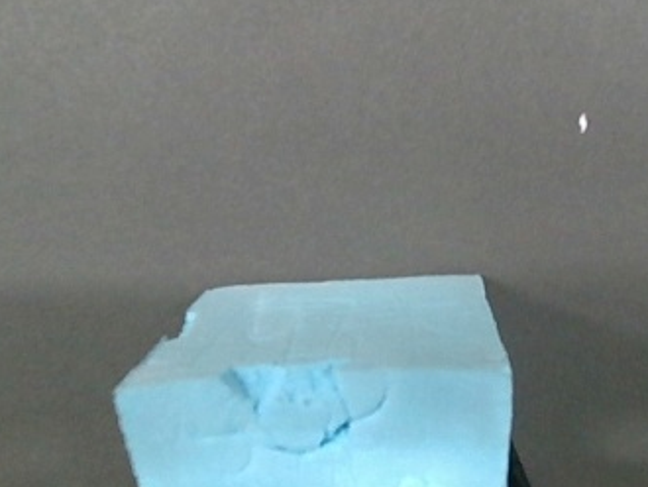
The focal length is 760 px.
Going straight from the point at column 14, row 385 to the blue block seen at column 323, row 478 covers 10 cm.
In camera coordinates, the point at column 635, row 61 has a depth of 16 cm.
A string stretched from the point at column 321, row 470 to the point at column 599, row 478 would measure 9 cm.
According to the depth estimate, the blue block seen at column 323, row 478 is 11 cm from the camera.
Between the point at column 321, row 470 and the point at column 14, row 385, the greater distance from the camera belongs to the point at column 14, row 385.
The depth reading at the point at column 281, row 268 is 17 cm.
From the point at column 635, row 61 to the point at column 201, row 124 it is 9 cm.
